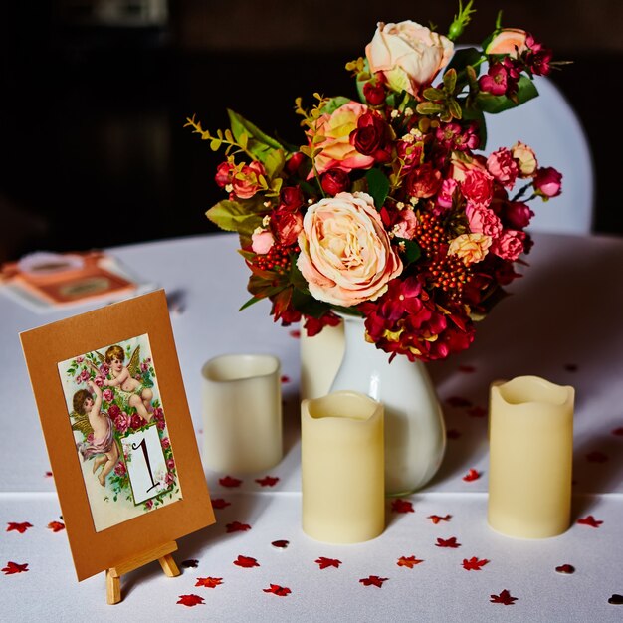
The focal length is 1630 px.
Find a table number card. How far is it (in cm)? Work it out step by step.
Location: (117, 432)
Endpoints: (100, 309), (137, 555)
Span in the image = sqrt((137 - 100)^2 + (555 - 309)^2) = 249 px
True span ≈ 17.7 cm
Distance = focal length * true span / span in the image = 1630 * 17.7 / 249 = 115.9 cm
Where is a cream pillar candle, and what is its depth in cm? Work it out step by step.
Location: (529, 458)
Endpoints: (529, 537), (531, 376)
Span in the image = sqrt((531 - 529)^2 + (537 - 376)^2) = 161 px
True span ≈ 12.2 cm
Distance = focal length * true span / span in the image = 1630 * 12.2 / 161 = 123.5 cm
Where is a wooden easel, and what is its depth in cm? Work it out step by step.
Location: (137, 563)
Endpoints: (106, 587), (176, 548)
Span in the image = sqrt((176 - 106)^2 + (587 - 548)^2) = 80 px
True span ≈ 5.7 cm
Distance = focal length * true span / span in the image = 1630 * 5.7 / 80 = 116.1 cm
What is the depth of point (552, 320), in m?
1.69
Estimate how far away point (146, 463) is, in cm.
117.4
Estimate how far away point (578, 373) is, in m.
1.54
